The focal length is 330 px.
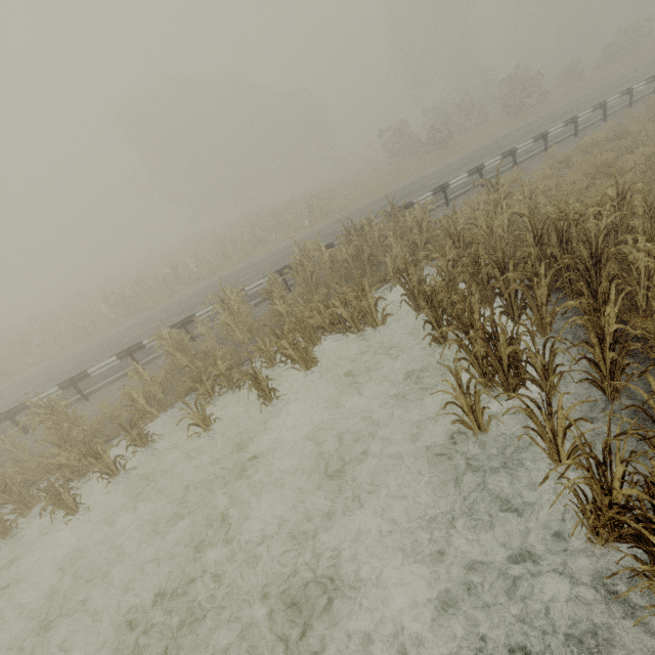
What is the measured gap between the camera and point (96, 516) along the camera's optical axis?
7551 millimetres

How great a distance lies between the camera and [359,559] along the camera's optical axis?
4.63 m

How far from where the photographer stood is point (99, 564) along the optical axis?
6383mm

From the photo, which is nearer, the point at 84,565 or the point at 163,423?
the point at 84,565

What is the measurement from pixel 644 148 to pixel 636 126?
3600mm

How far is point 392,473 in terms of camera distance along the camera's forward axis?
216 inches

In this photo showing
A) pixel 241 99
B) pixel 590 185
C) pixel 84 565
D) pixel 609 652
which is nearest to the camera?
pixel 609 652

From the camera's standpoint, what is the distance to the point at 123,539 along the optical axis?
263 inches

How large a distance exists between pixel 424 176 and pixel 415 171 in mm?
3780

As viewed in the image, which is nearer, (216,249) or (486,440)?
(486,440)

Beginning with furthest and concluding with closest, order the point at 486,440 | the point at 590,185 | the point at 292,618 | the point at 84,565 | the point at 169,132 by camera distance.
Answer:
1. the point at 169,132
2. the point at 590,185
3. the point at 84,565
4. the point at 486,440
5. the point at 292,618

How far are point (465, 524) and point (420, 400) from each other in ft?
7.97

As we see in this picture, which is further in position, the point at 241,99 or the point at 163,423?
the point at 241,99

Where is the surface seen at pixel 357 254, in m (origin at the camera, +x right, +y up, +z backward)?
(0.98, 2.37, -10.59)

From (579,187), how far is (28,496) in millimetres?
17600

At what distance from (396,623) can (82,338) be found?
22097mm

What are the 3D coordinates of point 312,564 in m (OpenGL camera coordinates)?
(-0.22, -3.53, -4.88)

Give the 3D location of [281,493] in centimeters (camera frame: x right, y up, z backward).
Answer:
(-86, -313, -616)

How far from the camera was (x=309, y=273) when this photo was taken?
1079 centimetres

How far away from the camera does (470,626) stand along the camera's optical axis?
356 cm

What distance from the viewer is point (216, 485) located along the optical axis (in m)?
6.96
